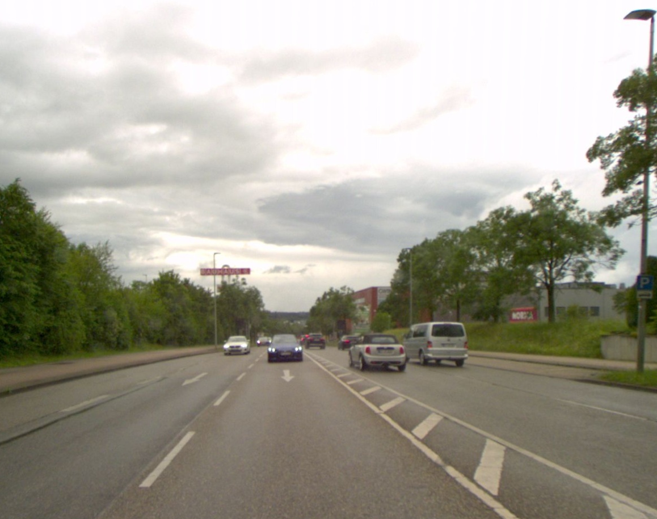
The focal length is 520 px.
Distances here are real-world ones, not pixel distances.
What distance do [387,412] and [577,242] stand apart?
29663mm

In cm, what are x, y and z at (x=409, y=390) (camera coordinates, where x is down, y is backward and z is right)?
(352, -1363, 211)

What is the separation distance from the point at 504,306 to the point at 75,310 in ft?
117

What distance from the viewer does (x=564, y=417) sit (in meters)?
9.65

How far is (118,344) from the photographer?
4230cm

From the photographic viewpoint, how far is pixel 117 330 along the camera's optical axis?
40734mm

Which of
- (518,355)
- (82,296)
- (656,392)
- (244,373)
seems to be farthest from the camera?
(82,296)

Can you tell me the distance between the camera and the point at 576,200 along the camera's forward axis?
38474 mm

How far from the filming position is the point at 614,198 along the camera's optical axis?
12.0 meters

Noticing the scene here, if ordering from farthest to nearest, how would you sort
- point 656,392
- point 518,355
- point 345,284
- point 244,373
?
point 345,284 > point 518,355 > point 244,373 > point 656,392

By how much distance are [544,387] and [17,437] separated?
1309cm

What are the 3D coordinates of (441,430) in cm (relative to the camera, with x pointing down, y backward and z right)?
(276, -815, 178)

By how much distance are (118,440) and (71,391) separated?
8484mm

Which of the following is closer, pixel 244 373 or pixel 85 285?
pixel 244 373

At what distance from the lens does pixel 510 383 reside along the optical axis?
15592mm

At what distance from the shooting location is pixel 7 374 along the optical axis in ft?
62.8

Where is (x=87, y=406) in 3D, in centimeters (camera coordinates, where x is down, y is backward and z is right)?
(354, -1159, -581)

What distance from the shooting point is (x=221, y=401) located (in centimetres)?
1214

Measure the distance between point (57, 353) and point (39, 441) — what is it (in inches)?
1104

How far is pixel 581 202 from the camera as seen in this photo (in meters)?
38.5

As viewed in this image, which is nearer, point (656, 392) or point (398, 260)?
point (656, 392)

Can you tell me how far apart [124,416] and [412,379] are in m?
9.67

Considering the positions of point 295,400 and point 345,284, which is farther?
point 345,284
